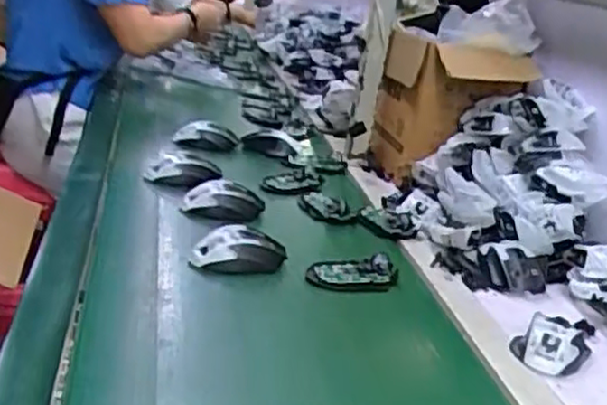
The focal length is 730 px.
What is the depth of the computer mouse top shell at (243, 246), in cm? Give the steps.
Edge pixels: (188, 257), (287, 257)
Real size ≈ 11.9 cm
Apparent size = 287 - 188 = 99 px
Depth = focal length × real size / apparent size = 730 × 11.9 / 99 = 87.7 cm
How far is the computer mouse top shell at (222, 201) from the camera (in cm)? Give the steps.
Edge pixels: (182, 196), (264, 210)
Real size ≈ 11.6 cm
Apparent size = √((264 - 182)² + (210 - 196)²) = 83 px
Depth = focal length × real size / apparent size = 730 × 11.6 / 83 = 102.0 cm
